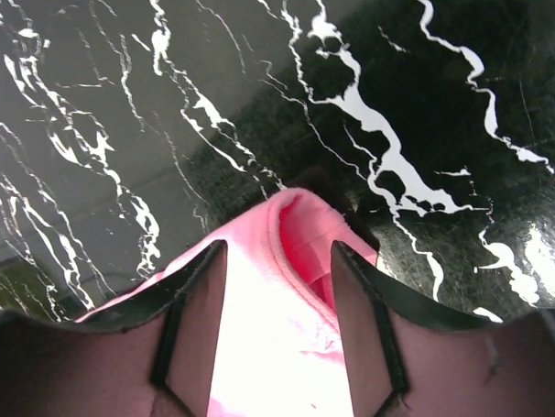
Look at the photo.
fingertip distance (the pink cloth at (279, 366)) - 7.3 centimetres
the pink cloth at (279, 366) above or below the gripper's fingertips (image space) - below
